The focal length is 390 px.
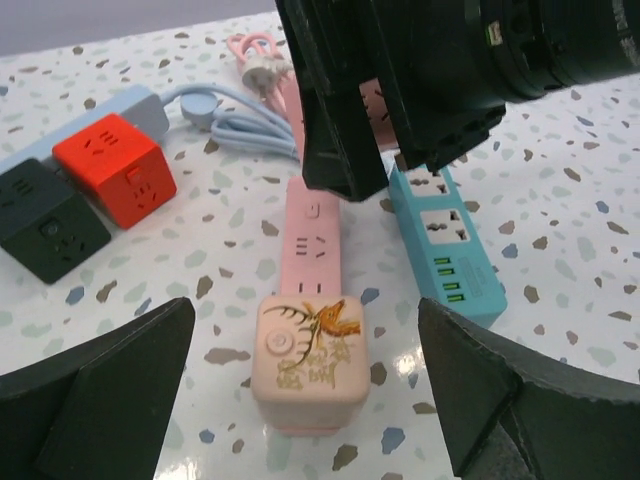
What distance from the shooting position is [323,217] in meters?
0.309

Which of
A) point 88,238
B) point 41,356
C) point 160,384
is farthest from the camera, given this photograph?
point 88,238

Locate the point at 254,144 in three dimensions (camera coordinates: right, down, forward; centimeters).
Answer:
(-6.9, -9.5, 37.4)

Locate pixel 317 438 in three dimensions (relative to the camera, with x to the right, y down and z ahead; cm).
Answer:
(-0.6, 12.3, 24.4)

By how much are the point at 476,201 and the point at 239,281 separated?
9.11 inches

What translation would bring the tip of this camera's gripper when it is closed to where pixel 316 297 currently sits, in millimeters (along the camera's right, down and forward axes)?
(3, 4, 58)

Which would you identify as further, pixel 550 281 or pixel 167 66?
pixel 167 66

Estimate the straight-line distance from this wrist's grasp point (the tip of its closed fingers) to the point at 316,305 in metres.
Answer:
0.056

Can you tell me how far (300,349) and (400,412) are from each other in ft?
0.359

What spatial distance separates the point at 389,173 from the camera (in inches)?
14.76

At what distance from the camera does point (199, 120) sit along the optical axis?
384 millimetres

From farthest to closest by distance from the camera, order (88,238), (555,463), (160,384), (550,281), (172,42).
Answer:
(172,42) → (550,281) → (88,238) → (160,384) → (555,463)

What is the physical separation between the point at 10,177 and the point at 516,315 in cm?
39.0

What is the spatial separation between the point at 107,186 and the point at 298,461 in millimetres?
233

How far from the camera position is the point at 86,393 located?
3.23 inches

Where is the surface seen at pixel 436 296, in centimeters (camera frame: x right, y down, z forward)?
(7.8, 3.8, 27.7)

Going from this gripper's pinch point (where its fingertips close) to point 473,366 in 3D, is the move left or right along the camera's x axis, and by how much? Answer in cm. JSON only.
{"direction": "right", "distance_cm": 4.4}

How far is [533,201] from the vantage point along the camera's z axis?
37.4cm

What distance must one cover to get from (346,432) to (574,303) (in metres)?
0.210

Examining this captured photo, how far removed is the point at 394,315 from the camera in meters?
0.297

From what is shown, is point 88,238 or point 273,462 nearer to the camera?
point 273,462

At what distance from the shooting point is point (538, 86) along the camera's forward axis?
0.134 meters

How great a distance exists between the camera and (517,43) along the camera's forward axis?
0.416ft

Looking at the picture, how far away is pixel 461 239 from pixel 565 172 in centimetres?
18.4

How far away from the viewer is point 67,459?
76mm

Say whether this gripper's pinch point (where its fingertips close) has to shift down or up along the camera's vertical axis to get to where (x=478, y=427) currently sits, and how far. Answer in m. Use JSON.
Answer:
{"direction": "down", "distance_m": 0.020}
